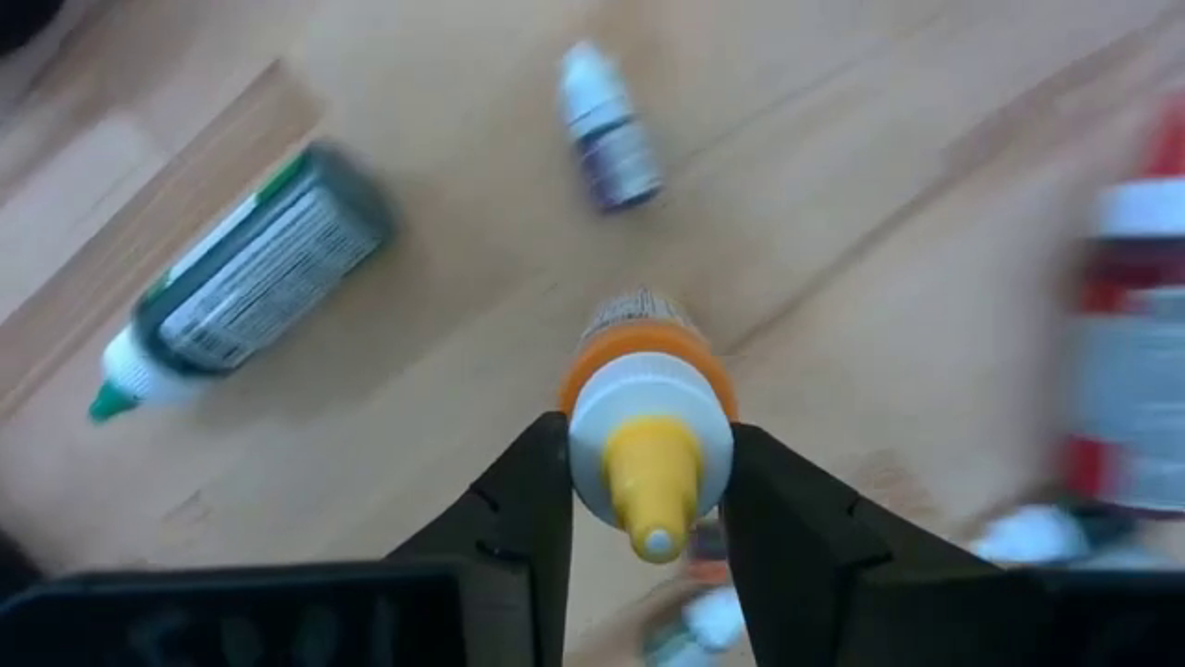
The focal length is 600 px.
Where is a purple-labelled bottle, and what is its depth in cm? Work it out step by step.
Position in the image: (619, 165)
Opposite edges: (574, 47), (633, 205)
Span in the image = sqrt((633 - 574)^2 + (205 - 47)^2) = 169 px
Physical span: about 4.9 cm
Distance from the camera = focal length * physical span / span in the image = 600 * 4.9 / 169 = 17.4 cm
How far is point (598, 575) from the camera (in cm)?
21.6
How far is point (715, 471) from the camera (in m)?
0.094
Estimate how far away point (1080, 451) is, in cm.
18.2
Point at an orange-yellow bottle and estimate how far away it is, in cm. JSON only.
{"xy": [648, 399], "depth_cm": 9.4}
